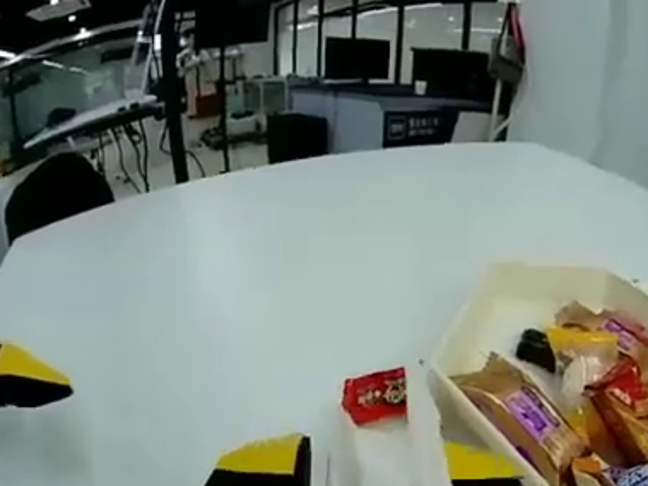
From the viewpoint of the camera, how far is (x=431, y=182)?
51.0 centimetres

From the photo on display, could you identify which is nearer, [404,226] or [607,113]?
[404,226]

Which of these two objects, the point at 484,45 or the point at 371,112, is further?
the point at 484,45

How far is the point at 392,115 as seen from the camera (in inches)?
77.46

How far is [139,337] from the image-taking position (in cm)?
22.5

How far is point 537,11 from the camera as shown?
1743 mm

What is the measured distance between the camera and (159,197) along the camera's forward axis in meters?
0.477

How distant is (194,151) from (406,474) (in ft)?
13.731

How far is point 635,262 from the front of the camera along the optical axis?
1.004 ft

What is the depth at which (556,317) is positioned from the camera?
208 mm

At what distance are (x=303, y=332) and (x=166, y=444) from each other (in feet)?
0.370

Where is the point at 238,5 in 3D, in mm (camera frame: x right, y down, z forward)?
(-612, -1628, 2046)

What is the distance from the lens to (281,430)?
164 mm

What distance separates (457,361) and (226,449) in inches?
5.15

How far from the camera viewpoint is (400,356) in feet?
0.685

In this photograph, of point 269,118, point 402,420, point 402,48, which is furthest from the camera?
point 402,48

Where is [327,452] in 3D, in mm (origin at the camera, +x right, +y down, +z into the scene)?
(0, 99, 152)

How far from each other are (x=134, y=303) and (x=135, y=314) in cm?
1.5

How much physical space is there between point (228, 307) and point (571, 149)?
241.6 centimetres

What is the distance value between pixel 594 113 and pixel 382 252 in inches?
89.01

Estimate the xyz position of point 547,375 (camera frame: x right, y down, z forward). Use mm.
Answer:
(127, 74, 168)

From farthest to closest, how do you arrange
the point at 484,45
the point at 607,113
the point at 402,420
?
1. the point at 484,45
2. the point at 607,113
3. the point at 402,420

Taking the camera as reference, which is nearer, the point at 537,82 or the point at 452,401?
the point at 452,401
